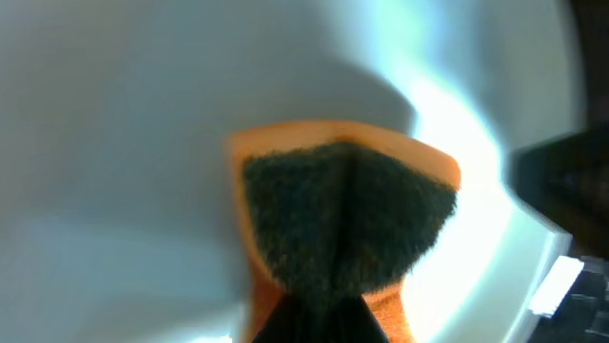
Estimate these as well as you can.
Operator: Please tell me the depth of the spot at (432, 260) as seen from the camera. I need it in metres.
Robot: 0.125
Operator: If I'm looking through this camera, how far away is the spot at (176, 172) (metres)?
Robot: 0.094
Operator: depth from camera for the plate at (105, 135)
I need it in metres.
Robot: 0.088
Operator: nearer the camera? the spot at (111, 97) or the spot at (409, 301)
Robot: spot at (111, 97)
